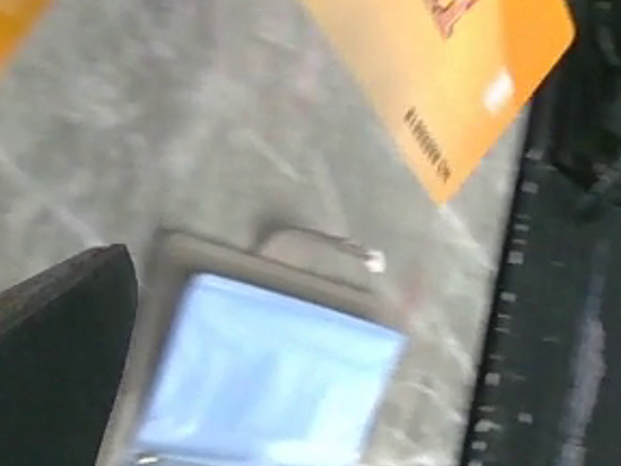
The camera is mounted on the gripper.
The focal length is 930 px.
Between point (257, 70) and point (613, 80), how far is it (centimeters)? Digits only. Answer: 22.5
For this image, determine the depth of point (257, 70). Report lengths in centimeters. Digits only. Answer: 38.1
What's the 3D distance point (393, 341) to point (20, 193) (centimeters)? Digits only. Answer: 15.2
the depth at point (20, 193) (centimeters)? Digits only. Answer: 32.1
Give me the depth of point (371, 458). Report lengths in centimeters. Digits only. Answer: 39.9
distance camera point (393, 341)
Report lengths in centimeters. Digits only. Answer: 37.7
